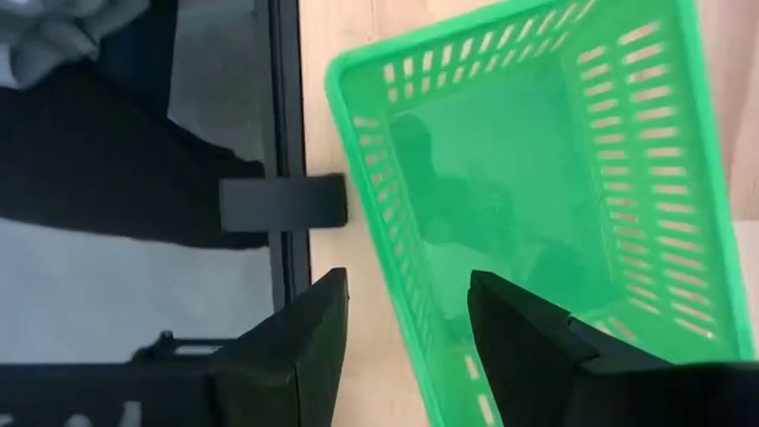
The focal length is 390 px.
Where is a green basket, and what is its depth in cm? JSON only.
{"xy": [525, 120], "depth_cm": 17.2}
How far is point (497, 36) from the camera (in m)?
0.131
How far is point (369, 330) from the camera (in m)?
0.193
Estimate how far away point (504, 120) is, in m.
0.172
